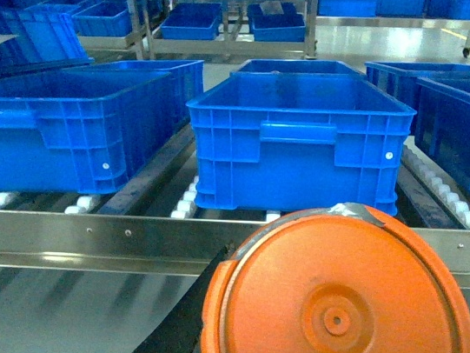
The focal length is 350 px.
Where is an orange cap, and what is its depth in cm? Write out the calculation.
Location: (340, 299)
Endpoints: (207, 290), (460, 290)
Span in the image = 460 - 207 = 253 px
True span ~ 5.0 cm
Depth = focal length * true span / span in the image = 350 * 5.0 / 253 = 6.9 cm
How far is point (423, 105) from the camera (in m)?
0.852
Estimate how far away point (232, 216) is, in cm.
58.0
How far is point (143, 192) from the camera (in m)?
0.574
